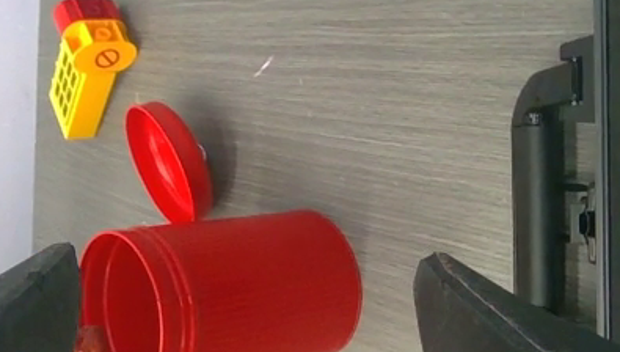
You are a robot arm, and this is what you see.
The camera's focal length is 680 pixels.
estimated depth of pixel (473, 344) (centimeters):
11
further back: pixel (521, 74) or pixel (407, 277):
pixel (407, 277)
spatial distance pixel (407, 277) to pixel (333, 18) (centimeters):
18
